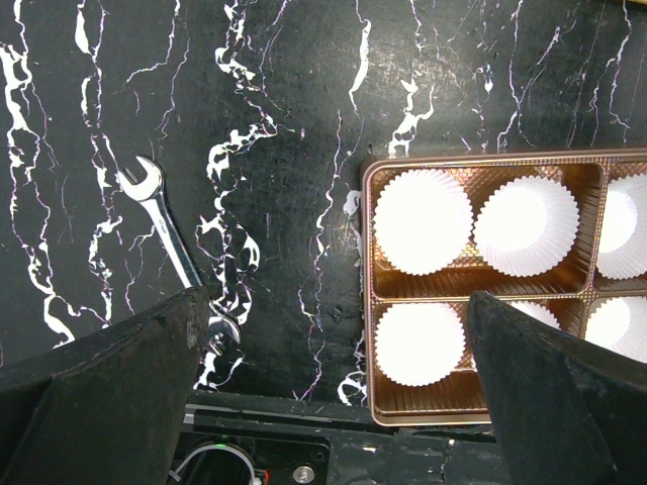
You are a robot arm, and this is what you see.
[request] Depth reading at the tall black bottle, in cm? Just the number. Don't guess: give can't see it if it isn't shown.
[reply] can't see it
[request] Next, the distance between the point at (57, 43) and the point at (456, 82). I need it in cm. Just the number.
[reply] 28.7
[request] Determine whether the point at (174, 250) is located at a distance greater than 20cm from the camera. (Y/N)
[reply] Y
